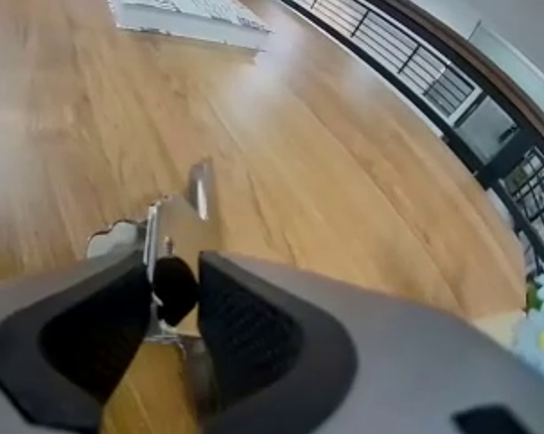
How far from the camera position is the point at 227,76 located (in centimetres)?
27.7

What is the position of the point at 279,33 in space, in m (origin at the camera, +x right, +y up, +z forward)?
(0.038, 0.371, 0.488)

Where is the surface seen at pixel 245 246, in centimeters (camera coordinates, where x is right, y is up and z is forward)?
(-1.6, -1.9, 17.9)

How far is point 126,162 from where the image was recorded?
15.4 cm

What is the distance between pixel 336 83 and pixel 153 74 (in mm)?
353

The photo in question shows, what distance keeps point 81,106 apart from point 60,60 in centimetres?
6.5

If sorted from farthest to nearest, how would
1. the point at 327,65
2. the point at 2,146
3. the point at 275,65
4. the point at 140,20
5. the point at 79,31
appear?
the point at 327,65 > the point at 275,65 > the point at 140,20 > the point at 79,31 > the point at 2,146

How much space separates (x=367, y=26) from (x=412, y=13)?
5.757 meters

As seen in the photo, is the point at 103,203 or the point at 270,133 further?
the point at 270,133

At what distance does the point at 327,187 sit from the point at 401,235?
97 millimetres

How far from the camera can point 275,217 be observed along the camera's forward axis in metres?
0.206

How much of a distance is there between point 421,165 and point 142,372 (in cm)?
46.2

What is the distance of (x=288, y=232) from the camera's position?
0.676 ft

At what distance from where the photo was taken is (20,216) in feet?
0.332

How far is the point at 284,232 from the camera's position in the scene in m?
0.204

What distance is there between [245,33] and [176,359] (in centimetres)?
39.3

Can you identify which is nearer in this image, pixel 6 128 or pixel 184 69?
pixel 6 128

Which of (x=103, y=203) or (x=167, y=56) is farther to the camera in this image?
(x=167, y=56)

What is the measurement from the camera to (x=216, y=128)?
0.220 m

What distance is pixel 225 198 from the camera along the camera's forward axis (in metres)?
0.188

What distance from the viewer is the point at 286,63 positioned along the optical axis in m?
0.395

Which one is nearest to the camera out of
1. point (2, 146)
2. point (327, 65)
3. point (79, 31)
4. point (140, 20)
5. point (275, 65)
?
point (2, 146)

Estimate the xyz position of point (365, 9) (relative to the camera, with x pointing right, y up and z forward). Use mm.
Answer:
(2376, 4162, 4905)
